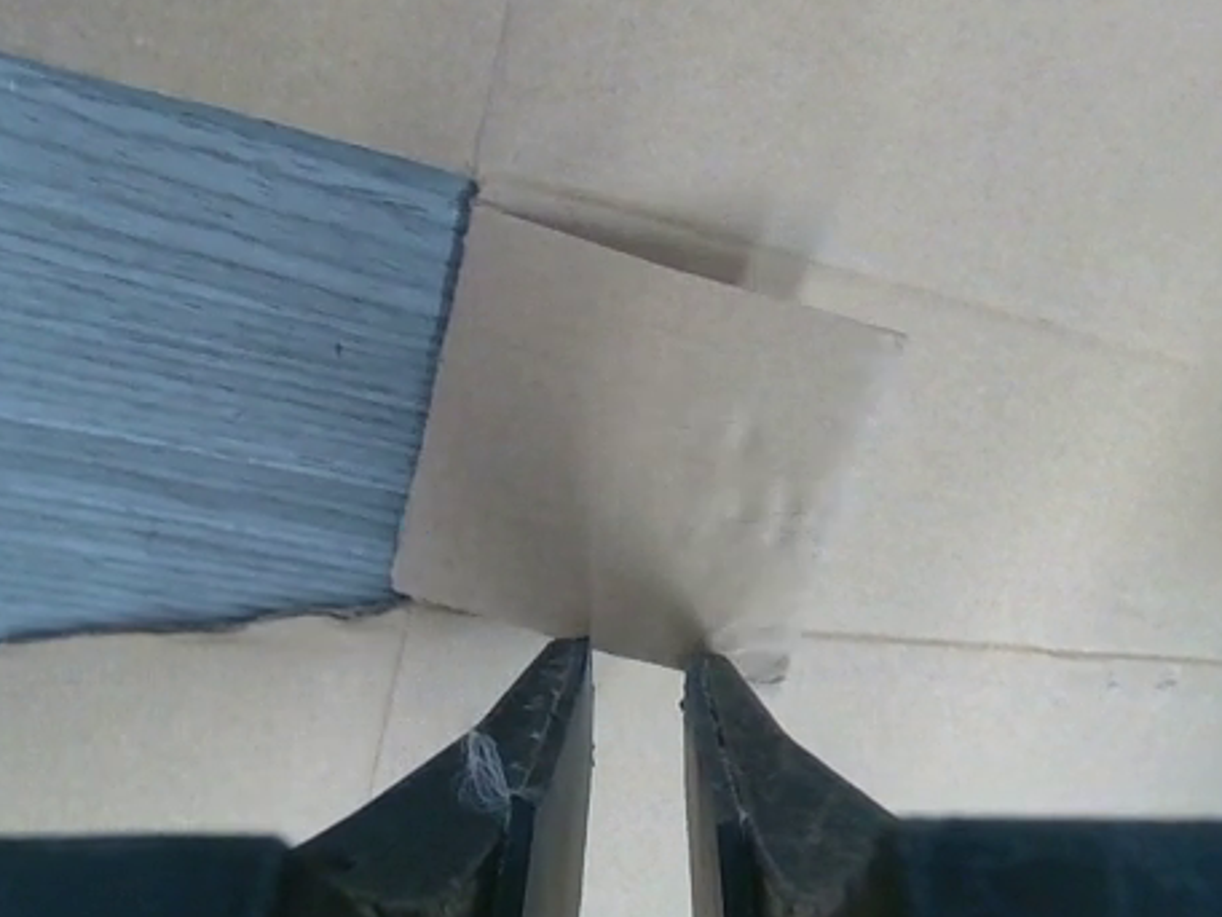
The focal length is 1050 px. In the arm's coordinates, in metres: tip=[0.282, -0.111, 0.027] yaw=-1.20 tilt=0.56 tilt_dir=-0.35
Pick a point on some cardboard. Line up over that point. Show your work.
Cardboard: pixel (644, 430)
Where the gripper would land: (586, 598)
Error right in the picture ≈ 0.009 m
Error up in the picture ≈ 0.026 m
Picture right, in the arm's axes = (cos(yaw), sin(yaw)) = (cos(-1.20), sin(-1.20)) = (0.362, -0.932)
Picture up, in the arm's axes = (-sin(yaw), cos(yaw)) = (0.932, 0.362)
Move = error right · picture right + error up · picture up = 0.009 · (0.362, -0.932) + 0.026 · (0.932, 0.362) = (0.027, 0.001) m
Target = tip + move = (0.282, -0.111) + (0.027, 0.001) = (0.309, -0.110) m
Distance to move = √(0.027² + 0.001²) = 0.027 m
Lined up already (within 0.02 m)? 0.027 ≥ 0.02, so no
